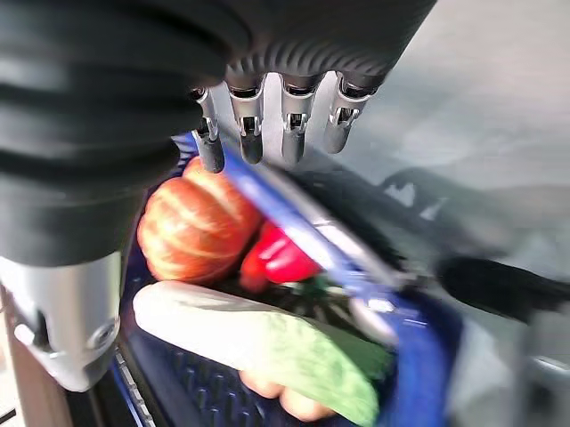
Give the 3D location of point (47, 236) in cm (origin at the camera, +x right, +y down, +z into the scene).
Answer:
(-4.1, 0.2, 5.2)

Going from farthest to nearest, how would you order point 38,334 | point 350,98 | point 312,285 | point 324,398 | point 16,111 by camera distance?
point 312,285 → point 324,398 → point 350,98 → point 38,334 → point 16,111

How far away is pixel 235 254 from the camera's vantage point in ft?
1.38

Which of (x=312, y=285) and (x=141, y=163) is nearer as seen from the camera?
(x=141, y=163)

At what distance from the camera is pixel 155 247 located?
0.38 metres

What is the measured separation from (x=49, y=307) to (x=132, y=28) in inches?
2.22

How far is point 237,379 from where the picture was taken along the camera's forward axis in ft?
1.33

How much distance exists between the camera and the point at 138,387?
0.34m

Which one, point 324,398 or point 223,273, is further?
point 223,273

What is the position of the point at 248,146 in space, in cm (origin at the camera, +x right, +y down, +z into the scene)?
(-1.3, -5.0, 17.3)

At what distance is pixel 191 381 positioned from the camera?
0.38 m

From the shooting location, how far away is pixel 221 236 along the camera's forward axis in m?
0.39

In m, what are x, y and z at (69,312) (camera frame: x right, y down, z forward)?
(-0.044, 0.019, 0.062)

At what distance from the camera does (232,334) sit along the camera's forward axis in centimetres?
33.5

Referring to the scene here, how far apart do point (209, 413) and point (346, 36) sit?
16.07 inches

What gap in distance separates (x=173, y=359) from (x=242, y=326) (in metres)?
0.13

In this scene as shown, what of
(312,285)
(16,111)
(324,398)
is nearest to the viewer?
(16,111)

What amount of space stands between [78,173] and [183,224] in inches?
13.01

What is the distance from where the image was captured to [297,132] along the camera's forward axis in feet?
0.56

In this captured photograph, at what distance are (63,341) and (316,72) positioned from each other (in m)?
0.10

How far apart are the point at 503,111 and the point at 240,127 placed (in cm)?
34.0

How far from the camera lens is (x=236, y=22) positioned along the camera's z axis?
55 millimetres

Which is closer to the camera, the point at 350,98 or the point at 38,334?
the point at 38,334
